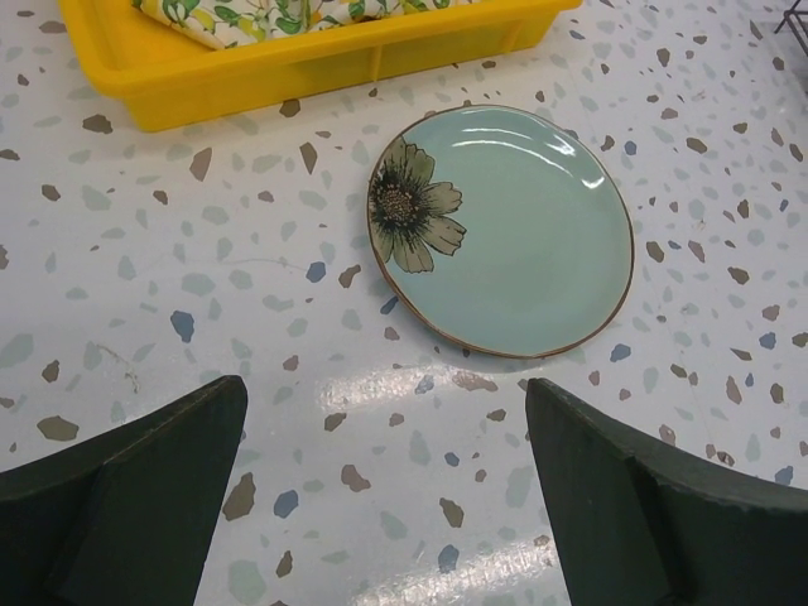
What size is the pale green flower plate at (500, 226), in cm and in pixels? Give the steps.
Real size ≈ 19.4 cm
Opposite edges: (448, 111), (552, 354)
Apparent size = √((552 − 448)² + (354 − 111)²) = 264 px
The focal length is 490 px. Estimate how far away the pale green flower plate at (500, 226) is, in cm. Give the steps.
Distance from the camera = focal length × real size ÷ apparent size = 490 × 19.4 ÷ 264 = 36.0 cm
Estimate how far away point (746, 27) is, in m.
0.515
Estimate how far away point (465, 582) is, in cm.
28.4
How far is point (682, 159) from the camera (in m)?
0.432
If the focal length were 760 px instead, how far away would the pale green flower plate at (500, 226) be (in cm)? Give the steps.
Distance from the camera = focal length × real size ÷ apparent size = 760 × 19.4 ÷ 264 = 55.8 cm
